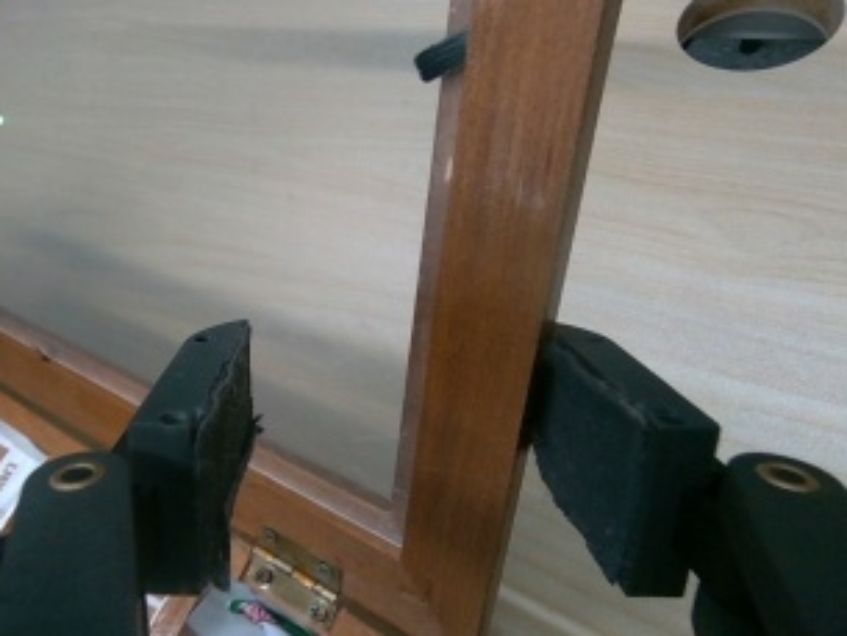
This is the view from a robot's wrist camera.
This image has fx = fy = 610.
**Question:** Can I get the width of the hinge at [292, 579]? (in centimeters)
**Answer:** 1.4

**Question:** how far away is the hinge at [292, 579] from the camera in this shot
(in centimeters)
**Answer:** 13.8

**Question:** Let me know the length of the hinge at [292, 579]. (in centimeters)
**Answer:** 2.4

